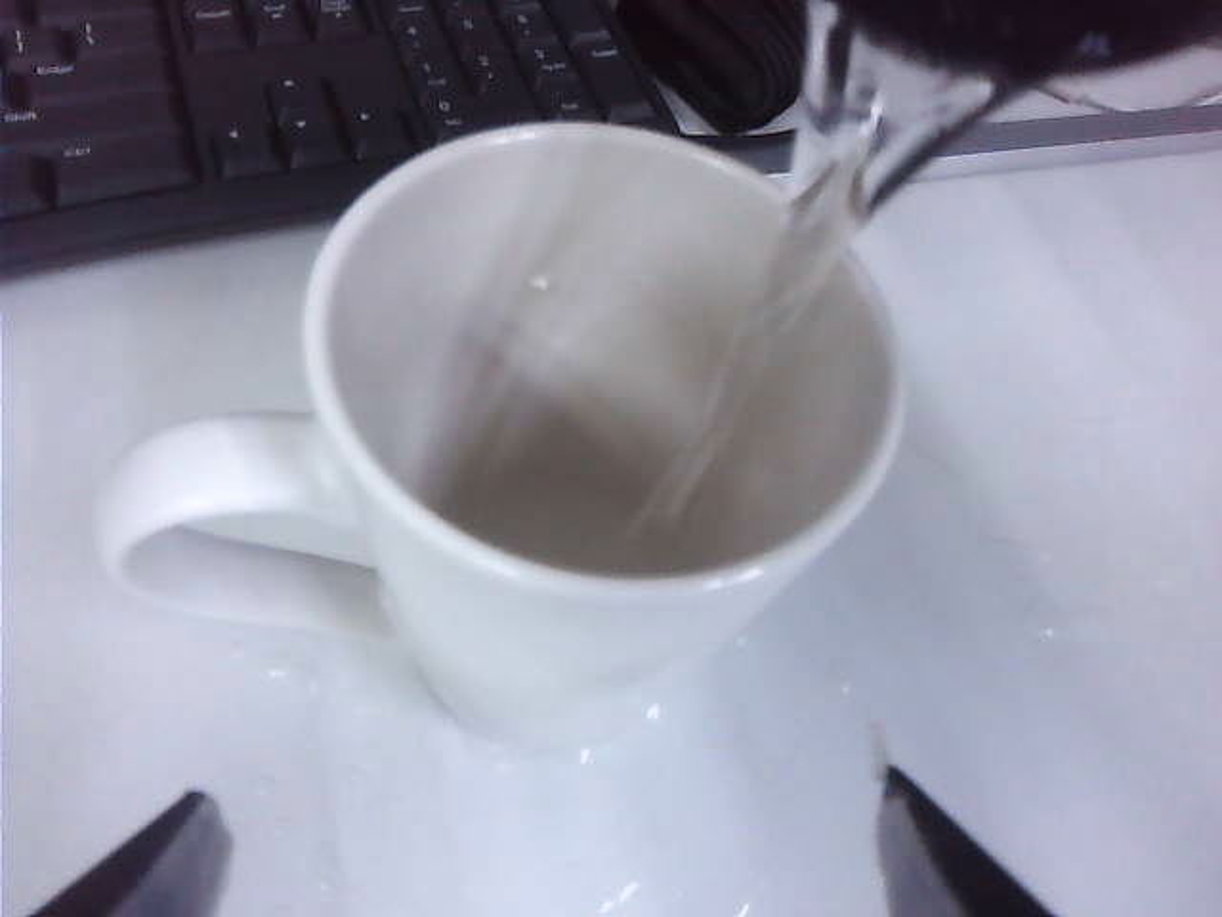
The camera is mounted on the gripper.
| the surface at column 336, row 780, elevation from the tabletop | 0 inches. |
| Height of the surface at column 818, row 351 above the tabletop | 4 inches. |
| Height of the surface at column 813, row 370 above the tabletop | 4 inches. |
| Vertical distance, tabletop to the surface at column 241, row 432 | 4 inches. |
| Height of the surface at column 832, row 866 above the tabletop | 0 inches. |
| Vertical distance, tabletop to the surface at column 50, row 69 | 1 inch. |
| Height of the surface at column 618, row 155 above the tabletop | 5 inches. |
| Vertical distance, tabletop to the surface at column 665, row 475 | 2 inches. |
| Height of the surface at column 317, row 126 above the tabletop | 1 inch. |
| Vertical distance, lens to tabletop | 9 inches. |
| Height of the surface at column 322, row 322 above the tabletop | 5 inches. |
